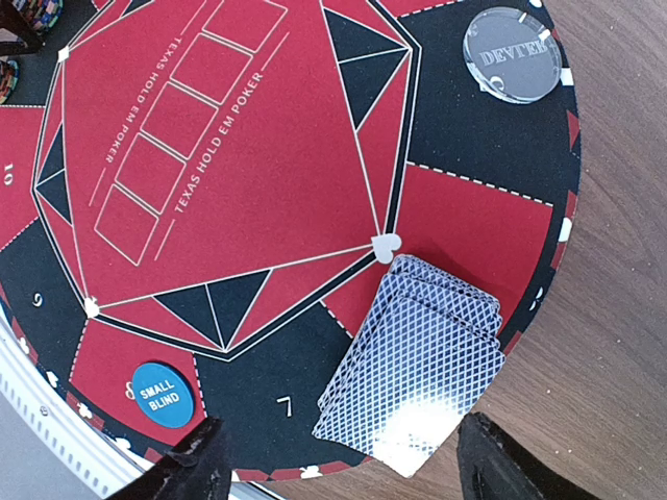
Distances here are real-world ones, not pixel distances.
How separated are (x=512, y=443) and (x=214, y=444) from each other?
77 mm

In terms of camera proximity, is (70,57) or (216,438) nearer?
(216,438)

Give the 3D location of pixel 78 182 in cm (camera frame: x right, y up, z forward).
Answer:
(-18.2, 4.5, 19.9)

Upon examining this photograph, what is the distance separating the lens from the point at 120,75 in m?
0.19

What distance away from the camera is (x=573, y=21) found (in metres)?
0.16

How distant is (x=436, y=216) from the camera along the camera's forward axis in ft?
0.59

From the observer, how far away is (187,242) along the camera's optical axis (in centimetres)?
19.4

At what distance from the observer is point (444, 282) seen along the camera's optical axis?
165 mm

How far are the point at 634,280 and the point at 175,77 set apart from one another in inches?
12.61

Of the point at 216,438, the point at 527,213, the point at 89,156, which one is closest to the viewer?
the point at 216,438

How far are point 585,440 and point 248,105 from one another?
12.38 inches

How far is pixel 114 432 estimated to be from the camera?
0.21 metres

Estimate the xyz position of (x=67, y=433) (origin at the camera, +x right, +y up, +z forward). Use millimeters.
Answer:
(-240, -165, 218)

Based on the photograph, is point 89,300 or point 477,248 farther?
point 89,300

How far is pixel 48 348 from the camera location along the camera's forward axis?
0.695ft

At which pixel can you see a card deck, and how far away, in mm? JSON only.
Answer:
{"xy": [412, 365], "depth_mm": 154}

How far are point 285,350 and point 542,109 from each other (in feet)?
0.67

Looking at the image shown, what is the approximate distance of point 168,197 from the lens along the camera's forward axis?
19.3cm
